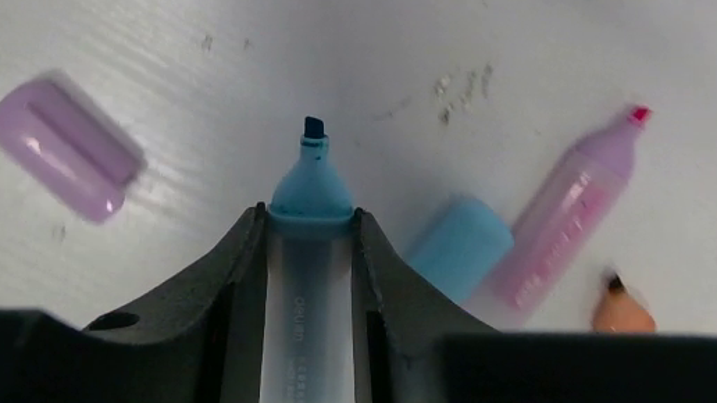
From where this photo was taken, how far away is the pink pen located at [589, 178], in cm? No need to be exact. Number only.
19
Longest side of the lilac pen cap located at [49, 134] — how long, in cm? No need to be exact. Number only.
4
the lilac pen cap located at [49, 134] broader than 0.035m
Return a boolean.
False
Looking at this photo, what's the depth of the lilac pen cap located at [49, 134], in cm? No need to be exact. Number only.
16
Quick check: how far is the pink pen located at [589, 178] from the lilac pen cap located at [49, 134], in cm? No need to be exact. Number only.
18
